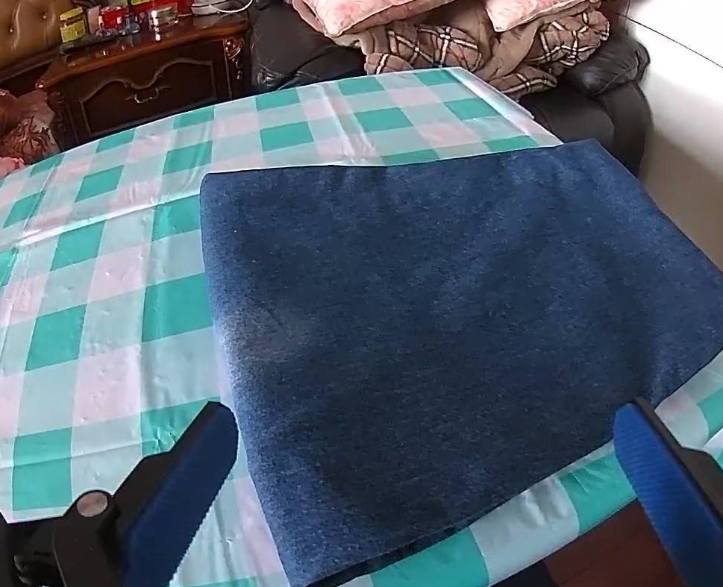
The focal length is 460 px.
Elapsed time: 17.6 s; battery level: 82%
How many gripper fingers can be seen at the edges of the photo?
Two fingers
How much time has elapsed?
17.6 s
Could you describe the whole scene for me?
A folded piece of dark blue denim-like fabric lies on a table covered with a green and white checked cloth, with the two gripper fingers reaching in from the bottom corners. Behind the table are a dark wooden cabinet with small items on top and a black seat piled with blankets and pink cushions.
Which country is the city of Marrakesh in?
Marrakesh is in Morocco.
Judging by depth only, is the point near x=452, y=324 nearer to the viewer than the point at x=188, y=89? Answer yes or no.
yes
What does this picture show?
It shows a gripper's view of a folded dark blue cloth on a table with a checked tablecloth in a home.
